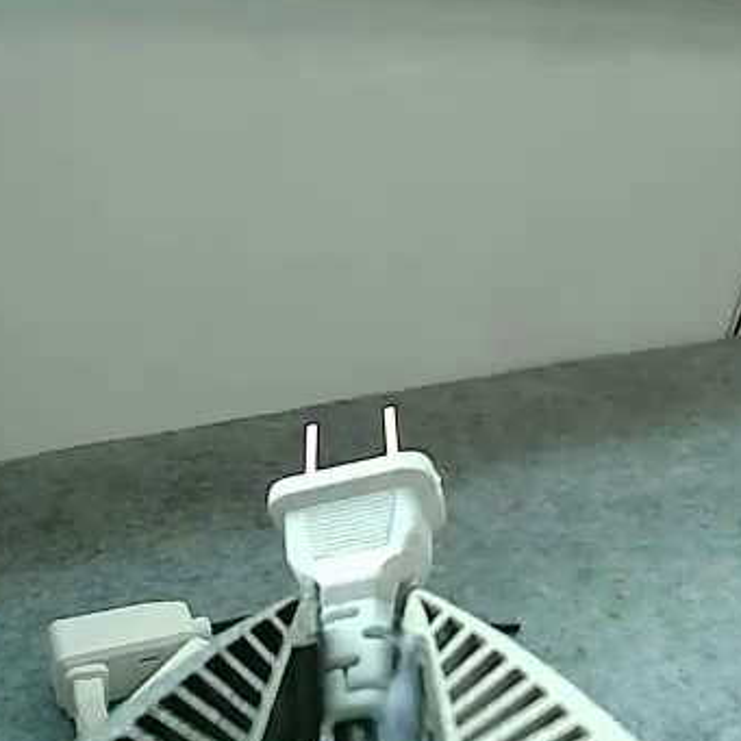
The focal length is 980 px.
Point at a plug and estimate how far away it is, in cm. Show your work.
Pixel: (109, 650)
Edge pixels: (54, 690), (168, 603)
Apparent span = √((168 - 54)² + (690 - 603)²) = 143 px
Real span ≈ 4.7 cm
Distance from the camera = focal length · real span / apparent span = 980 · 4.7 / 143 = 32.2 cm
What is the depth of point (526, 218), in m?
0.60
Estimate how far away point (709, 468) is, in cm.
55.8
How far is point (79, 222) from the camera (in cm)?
46.5
